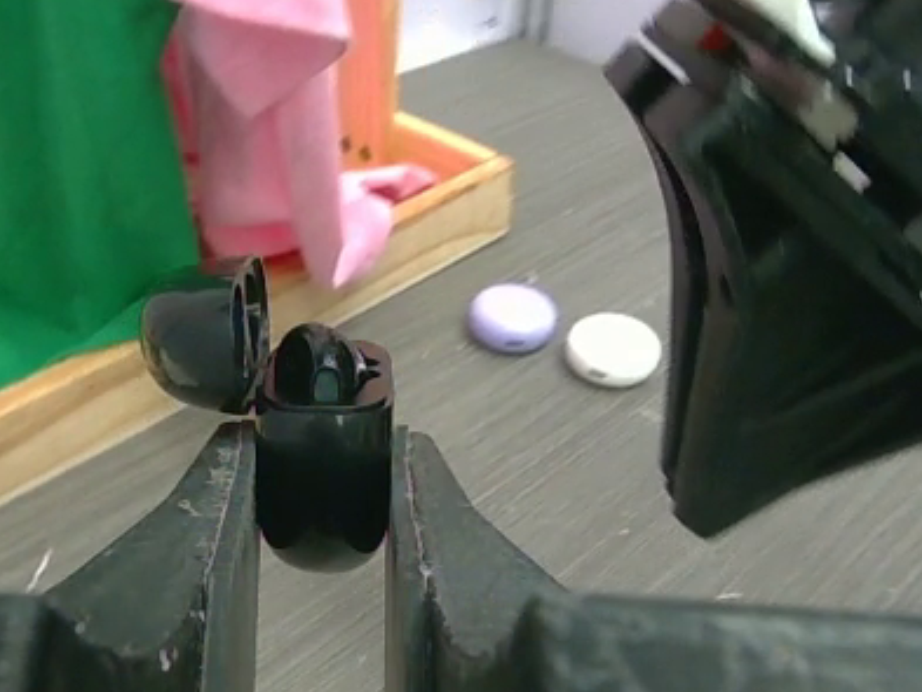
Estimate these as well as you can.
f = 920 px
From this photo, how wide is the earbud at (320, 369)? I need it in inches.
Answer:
~0.5 inches
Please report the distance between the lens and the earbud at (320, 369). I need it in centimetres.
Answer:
~12.9 centimetres
